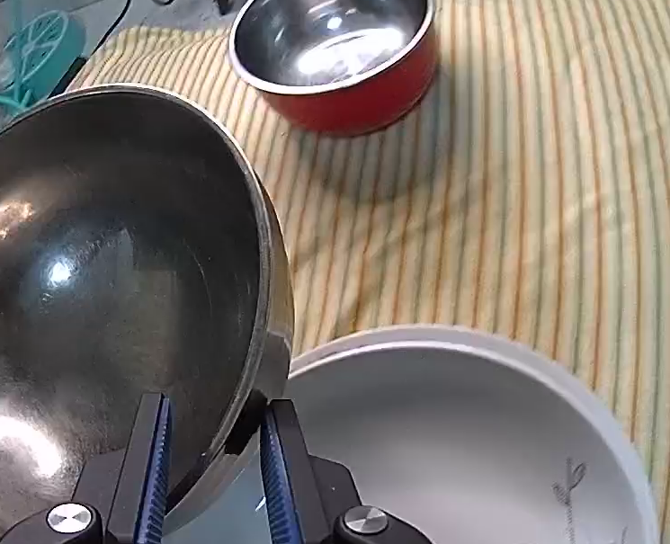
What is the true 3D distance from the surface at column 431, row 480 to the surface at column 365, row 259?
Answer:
10.5 centimeters
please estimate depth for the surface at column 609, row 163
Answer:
23.5 centimeters
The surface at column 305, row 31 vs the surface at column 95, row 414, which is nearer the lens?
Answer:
the surface at column 95, row 414
